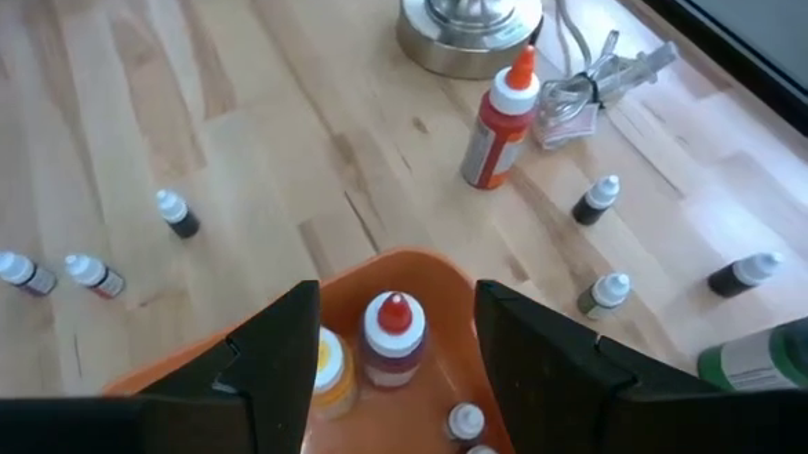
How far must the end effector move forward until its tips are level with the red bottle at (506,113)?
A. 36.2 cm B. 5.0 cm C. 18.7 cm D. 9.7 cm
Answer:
C
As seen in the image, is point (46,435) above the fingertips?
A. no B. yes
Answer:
A
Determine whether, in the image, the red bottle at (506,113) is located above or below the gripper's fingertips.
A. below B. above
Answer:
B
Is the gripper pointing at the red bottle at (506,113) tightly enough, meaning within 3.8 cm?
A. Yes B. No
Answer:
B
